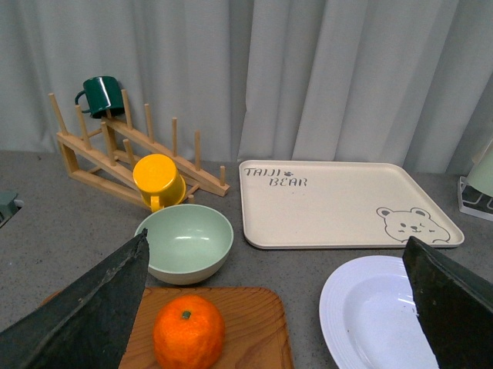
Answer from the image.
To move the plate at pixel column 372, row 330 farther from the frame's centre, would a right or left pan of the camera help?
Answer:
left
Which way should a virtual pan shift the view, right or left, so that the plate at pixel column 372, row 330 drifts toward the edge?
Answer:
left
